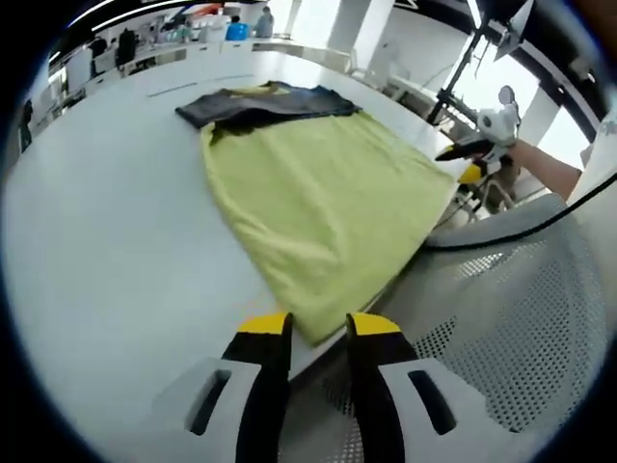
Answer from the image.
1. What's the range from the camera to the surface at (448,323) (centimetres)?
11.2 centimetres
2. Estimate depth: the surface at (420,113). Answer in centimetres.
207.9 centimetres
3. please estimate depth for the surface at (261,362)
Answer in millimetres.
65 millimetres
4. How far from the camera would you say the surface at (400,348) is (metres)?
0.073 metres
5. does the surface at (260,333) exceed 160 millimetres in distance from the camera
nope
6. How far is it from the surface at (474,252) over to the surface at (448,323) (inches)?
3.0 inches
